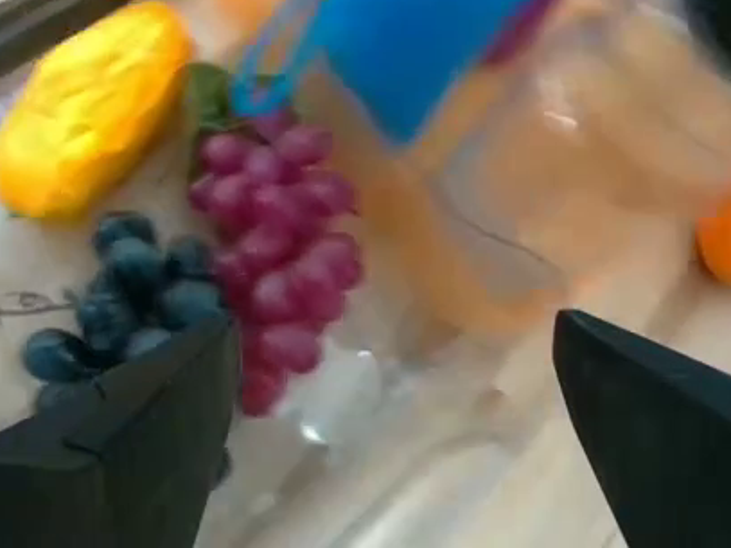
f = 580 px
**Question:** How far off are the gripper fingertips from the yellow-orange fruit seen at (94, 103)?
**Answer:** Distance from the claw tips to the yellow-orange fruit seen at (94, 103) is estimated at 177 millimeters.

